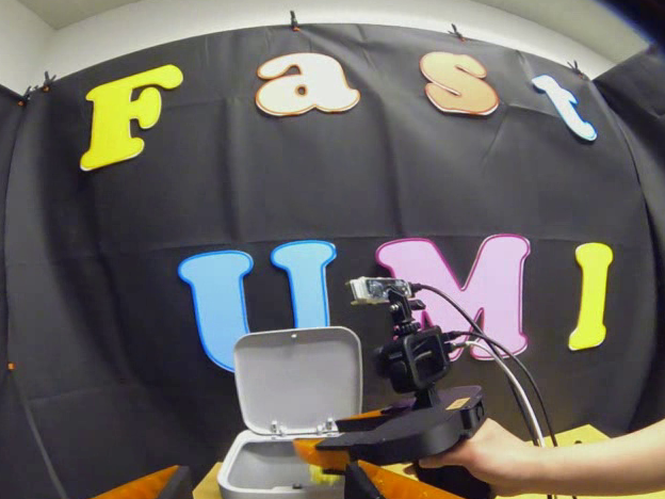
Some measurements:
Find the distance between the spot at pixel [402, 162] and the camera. Approx. 732 mm.
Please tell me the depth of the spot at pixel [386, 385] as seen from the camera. Approx. 699 mm.
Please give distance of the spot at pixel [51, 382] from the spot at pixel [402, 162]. Approx. 1006 mm.
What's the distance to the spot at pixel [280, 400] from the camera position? Approx. 490 mm.
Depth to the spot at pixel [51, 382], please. Approx. 543 mm.
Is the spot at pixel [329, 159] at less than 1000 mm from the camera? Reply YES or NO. YES.
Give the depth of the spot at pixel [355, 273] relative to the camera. Approx. 711 mm.
